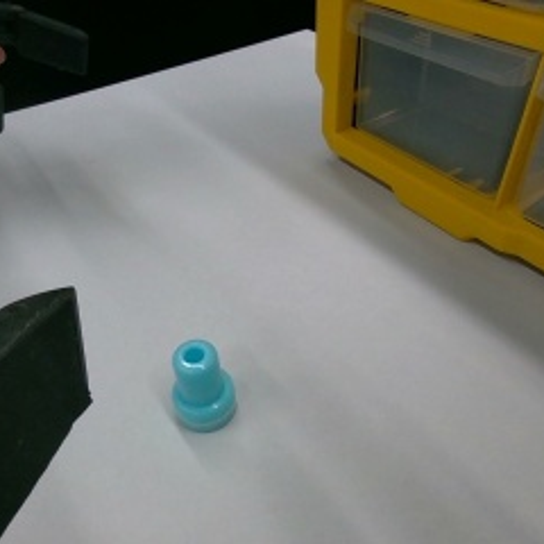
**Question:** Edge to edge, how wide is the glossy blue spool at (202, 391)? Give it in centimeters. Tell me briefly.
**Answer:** The estimated width of the glossy blue spool at (202, 391) is 2.4 centimetres.

